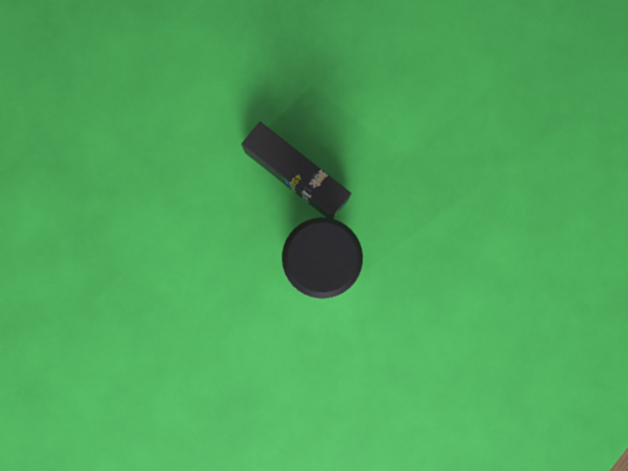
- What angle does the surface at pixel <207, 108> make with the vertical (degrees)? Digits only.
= 90
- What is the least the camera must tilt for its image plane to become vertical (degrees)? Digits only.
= 84
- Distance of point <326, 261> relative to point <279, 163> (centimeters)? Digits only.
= 14
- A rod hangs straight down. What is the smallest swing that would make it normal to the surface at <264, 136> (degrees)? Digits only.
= 0
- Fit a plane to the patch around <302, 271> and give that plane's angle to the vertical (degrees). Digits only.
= 90
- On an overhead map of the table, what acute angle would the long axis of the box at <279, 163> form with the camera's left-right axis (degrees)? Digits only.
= 39
